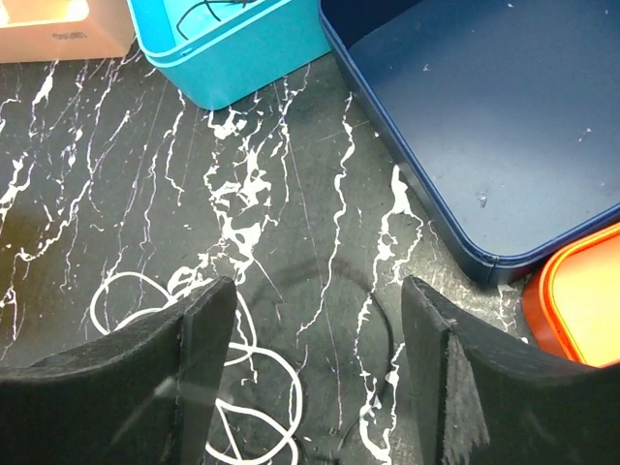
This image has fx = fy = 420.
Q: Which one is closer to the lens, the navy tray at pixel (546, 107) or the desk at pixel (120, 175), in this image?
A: The navy tray is closer to the camera.
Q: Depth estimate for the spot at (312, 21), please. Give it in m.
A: I'd say 0.260 m.
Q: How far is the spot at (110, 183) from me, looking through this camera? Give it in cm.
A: The depth is 32.2 cm.
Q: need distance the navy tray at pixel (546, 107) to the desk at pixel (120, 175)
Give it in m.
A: Looks like 0.290 m.
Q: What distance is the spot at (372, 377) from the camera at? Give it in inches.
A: Around 8.8 in.
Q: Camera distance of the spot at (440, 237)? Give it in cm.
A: About 23.1 cm.
